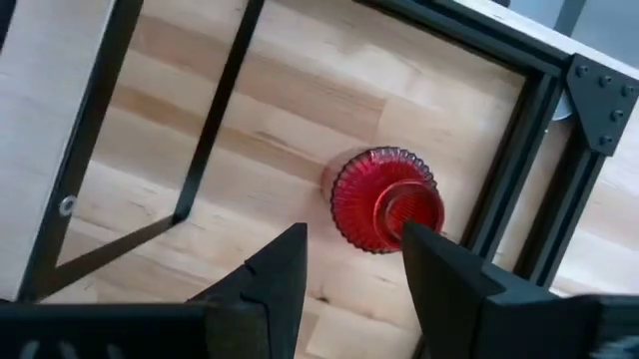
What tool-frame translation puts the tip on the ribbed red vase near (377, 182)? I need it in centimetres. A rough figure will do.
Shift 1 cm right, 0 cm up and 4 cm forward.
